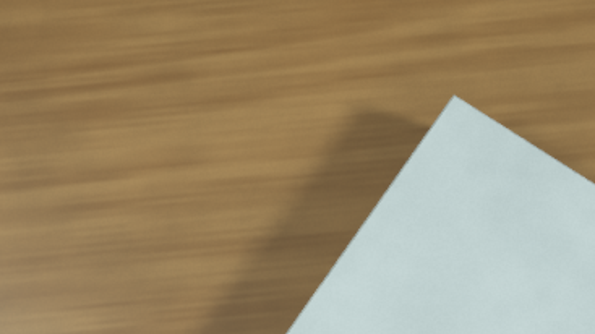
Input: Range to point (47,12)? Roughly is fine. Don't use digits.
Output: twenty-five inches
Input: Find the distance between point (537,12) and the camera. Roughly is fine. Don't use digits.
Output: twenty-five inches
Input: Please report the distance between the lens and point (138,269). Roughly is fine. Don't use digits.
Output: twenty-four inches
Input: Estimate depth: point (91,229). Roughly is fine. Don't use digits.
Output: twenty-four inches
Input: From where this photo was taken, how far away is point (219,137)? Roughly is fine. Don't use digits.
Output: twenty-four inches
